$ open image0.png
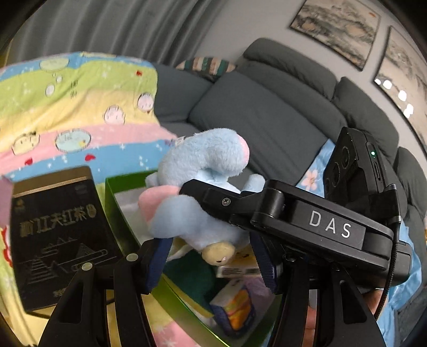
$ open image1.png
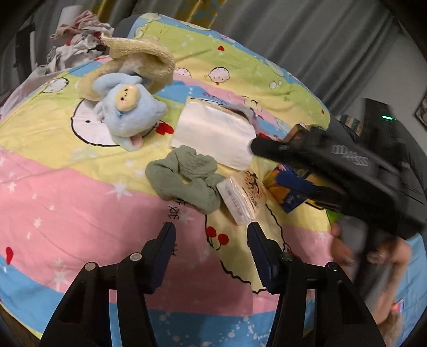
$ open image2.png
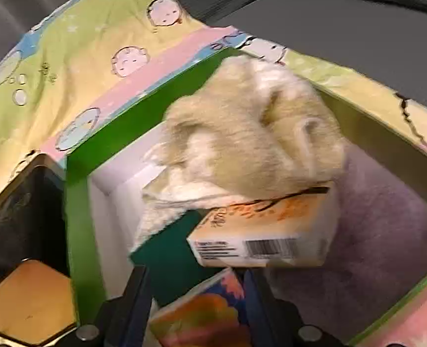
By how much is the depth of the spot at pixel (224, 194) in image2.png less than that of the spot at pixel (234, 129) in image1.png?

2.5 inches

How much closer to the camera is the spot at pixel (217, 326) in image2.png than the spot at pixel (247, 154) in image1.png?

4.1 inches

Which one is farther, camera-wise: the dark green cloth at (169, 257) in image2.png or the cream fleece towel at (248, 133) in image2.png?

the dark green cloth

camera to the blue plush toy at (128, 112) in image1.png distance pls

5.4 inches

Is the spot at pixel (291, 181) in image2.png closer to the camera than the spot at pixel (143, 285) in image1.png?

nope

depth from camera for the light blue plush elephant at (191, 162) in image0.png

4.4 inches

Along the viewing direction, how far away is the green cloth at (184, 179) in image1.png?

7.0 inches

